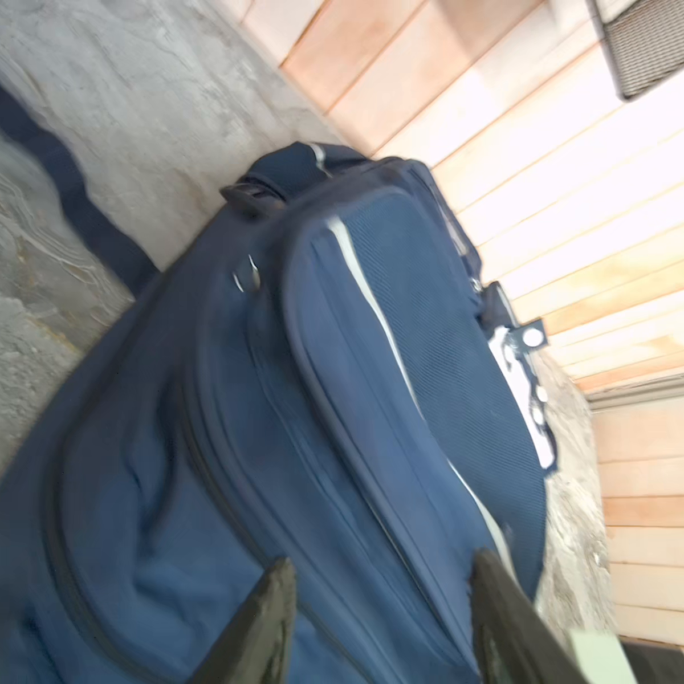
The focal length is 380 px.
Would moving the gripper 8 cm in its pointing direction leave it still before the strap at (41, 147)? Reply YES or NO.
YES
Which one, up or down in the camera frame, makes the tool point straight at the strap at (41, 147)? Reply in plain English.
The gripper, to aim squarely at the strap at (41, 147), must move in the image up.
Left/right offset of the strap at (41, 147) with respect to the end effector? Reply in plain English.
To be in line with the strap at (41, 147), the fingertips should slide 20.0 cm to the left.
